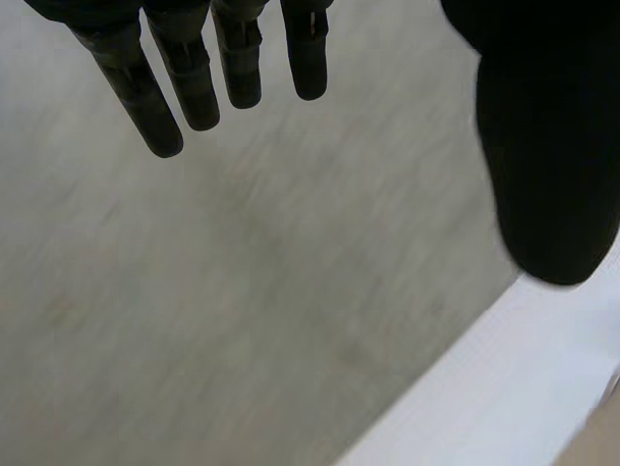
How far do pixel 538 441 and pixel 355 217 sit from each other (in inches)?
15.81

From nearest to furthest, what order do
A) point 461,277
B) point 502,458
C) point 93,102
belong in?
point 502,458
point 93,102
point 461,277

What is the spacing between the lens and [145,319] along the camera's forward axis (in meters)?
0.551

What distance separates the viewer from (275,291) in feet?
2.005

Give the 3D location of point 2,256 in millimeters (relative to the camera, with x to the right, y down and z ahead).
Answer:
(-398, 30, 518)

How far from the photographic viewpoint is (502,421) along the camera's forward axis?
429 mm

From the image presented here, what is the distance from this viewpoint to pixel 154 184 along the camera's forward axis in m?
0.592

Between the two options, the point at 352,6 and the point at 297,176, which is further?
the point at 352,6

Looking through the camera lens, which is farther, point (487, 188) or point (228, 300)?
point (487, 188)

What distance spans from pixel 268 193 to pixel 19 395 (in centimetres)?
41.9

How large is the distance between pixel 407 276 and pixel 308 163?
0.838 ft

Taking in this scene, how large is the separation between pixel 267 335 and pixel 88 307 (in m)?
0.246

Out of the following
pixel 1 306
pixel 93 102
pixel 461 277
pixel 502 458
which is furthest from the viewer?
pixel 461 277

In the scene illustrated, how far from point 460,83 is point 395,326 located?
514 mm

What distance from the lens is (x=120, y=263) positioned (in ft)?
1.825

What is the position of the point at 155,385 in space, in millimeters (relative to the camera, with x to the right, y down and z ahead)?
(-208, 205, 537)

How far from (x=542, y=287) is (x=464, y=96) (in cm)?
40.4

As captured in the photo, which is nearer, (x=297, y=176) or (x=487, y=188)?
(x=297, y=176)

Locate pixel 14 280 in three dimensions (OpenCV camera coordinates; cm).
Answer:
(-38.1, 6.2, 51.6)

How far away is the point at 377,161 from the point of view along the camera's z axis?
71.2cm

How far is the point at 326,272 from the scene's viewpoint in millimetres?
642

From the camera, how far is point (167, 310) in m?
0.561

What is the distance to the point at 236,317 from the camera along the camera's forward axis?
0.587m
